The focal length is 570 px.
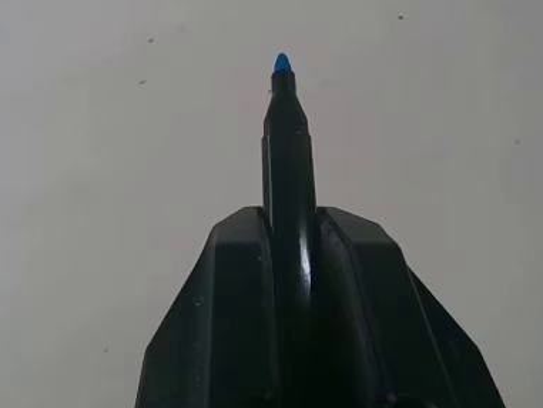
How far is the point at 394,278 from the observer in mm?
71

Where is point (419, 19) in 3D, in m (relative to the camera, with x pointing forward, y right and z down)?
(0.257, 0.067, -0.084)

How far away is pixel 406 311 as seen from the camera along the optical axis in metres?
0.067

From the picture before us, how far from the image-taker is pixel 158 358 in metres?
0.065

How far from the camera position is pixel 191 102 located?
9.67 inches

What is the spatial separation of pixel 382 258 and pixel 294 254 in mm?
16

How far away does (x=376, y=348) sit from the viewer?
0.207 feet

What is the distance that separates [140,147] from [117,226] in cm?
3.8

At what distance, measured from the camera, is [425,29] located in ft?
0.833

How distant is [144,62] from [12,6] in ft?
0.329

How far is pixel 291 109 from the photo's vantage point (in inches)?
4.05

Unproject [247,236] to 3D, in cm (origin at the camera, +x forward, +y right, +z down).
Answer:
(7.8, -0.3, 0.4)

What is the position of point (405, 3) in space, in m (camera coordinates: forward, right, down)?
(0.263, 0.062, -0.094)

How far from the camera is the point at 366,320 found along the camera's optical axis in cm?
6.6

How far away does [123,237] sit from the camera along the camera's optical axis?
8.47 inches
